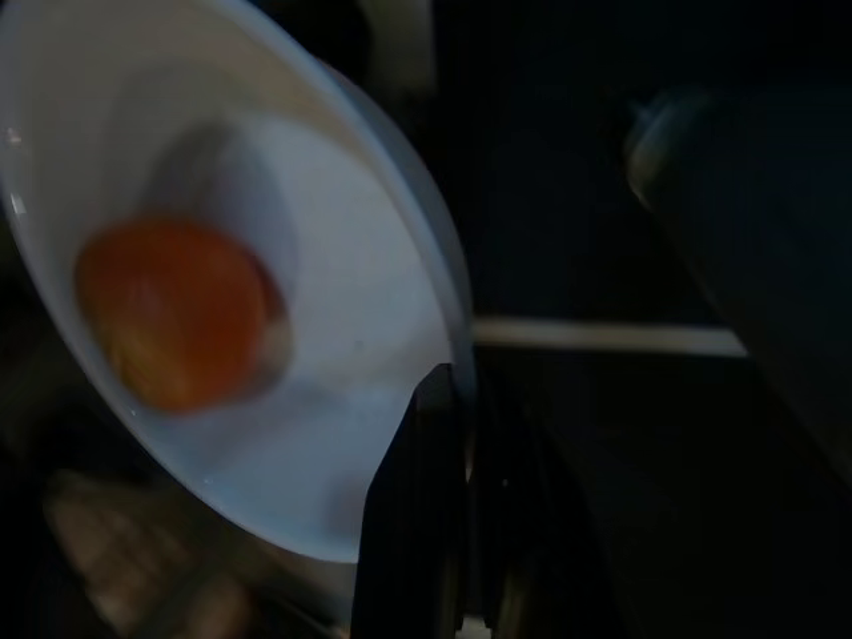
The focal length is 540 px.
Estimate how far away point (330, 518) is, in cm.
14.4
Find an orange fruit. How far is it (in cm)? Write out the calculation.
Pixel: (172, 312)
Endpoints: (103, 350), (259, 265)
Size in the image = √((259 − 103)² + (350 − 265)²) = 178 px
Physical size ≈ 4.7 cm
Depth = focal length × physical size / size in the image = 540 × 4.7 / 178 = 14.3 cm
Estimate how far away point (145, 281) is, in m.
0.139
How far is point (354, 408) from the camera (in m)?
0.154
